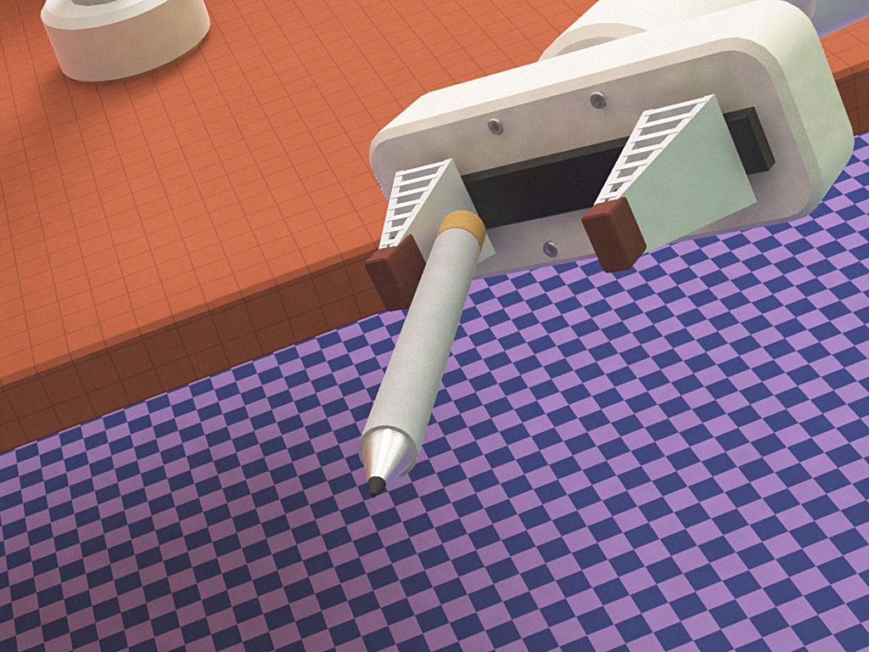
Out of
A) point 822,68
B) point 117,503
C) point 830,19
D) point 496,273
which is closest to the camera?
point 822,68

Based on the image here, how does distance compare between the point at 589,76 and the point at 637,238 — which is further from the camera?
the point at 589,76

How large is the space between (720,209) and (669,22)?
7.3 centimetres

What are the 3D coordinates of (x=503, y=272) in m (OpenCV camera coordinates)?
(0.020, -0.016, 0.487)

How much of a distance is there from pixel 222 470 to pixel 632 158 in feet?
5.169

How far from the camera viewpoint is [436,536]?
5.787 feet

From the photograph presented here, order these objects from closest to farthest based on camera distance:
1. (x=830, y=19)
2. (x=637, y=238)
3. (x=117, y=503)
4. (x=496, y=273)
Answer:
(x=637, y=238) < (x=496, y=273) < (x=830, y=19) < (x=117, y=503)

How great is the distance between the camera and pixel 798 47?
418 mm

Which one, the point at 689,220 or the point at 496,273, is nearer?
the point at 689,220

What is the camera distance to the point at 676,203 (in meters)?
0.408

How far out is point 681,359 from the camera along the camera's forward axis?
6.282 feet

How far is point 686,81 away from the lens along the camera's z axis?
0.422 metres

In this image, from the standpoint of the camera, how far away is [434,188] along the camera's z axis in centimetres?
45.7

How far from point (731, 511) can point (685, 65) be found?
1.318 meters

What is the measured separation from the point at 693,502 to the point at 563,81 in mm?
1316

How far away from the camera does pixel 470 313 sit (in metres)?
2.091

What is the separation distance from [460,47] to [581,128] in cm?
29.0

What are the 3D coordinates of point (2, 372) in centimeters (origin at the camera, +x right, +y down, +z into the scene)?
(-15.5, 1.7, 59.4)

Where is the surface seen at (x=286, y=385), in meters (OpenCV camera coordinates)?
(-0.183, 0.074, 2.055)

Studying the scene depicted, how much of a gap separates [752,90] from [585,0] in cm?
33.3

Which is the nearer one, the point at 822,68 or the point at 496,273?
the point at 822,68

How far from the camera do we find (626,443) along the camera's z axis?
1815mm

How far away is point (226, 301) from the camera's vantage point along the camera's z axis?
601mm
